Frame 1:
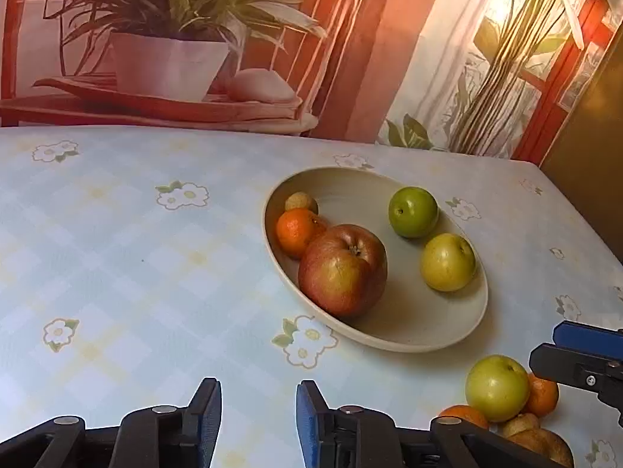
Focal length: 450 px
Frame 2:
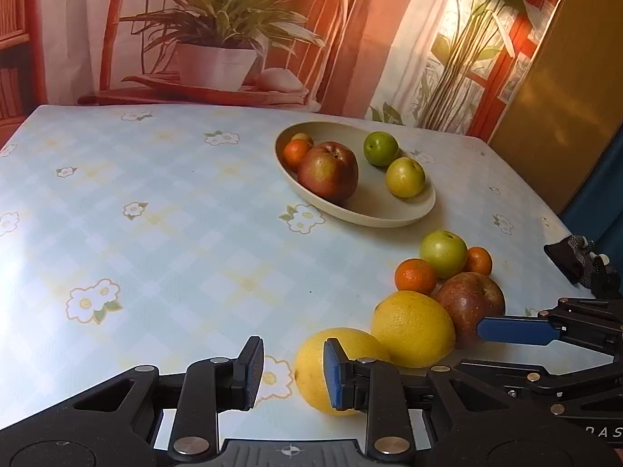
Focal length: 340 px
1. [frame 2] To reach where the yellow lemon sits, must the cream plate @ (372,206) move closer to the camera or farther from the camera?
closer
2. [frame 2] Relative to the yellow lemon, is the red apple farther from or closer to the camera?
farther
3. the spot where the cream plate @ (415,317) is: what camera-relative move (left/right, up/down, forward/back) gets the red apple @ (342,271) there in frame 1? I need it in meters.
right 0.069 meters, down 0.033 meters and forward 0.057 meters
